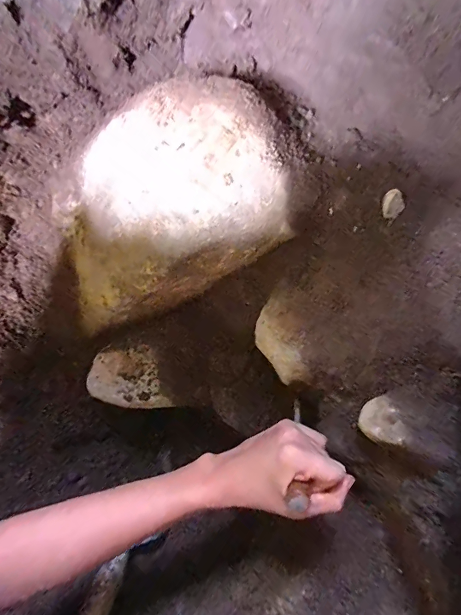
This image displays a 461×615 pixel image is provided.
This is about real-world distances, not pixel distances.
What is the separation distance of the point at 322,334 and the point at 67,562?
1.022ft

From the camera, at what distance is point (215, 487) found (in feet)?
1.12

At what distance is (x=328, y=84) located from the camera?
404 millimetres

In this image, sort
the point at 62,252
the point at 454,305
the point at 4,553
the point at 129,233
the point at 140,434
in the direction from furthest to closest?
the point at 140,434
the point at 62,252
the point at 129,233
the point at 454,305
the point at 4,553

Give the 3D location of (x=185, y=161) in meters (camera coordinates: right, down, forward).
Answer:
(-0.043, -0.137, 0.343)

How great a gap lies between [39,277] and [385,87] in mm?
494

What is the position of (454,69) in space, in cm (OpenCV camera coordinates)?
(19.4, -20.6, 31.7)

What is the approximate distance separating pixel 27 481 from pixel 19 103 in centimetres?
51.5

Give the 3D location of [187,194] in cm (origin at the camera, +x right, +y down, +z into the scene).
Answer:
(-4.0, -10.5, 34.1)

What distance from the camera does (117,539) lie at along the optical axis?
32.7cm

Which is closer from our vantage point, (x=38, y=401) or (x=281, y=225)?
(x=281, y=225)

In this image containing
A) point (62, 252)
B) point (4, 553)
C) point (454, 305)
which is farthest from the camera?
point (62, 252)

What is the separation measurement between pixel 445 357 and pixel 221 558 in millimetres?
394

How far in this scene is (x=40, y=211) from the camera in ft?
1.70

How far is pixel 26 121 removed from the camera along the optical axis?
0.47 meters

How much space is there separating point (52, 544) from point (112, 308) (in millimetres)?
244

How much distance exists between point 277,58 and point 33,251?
40.6 cm

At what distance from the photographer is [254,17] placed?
38.7 cm

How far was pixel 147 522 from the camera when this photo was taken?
335 millimetres

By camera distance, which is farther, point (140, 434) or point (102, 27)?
point (140, 434)

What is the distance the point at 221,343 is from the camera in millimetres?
523

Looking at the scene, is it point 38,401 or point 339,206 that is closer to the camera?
point 339,206

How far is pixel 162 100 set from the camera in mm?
375
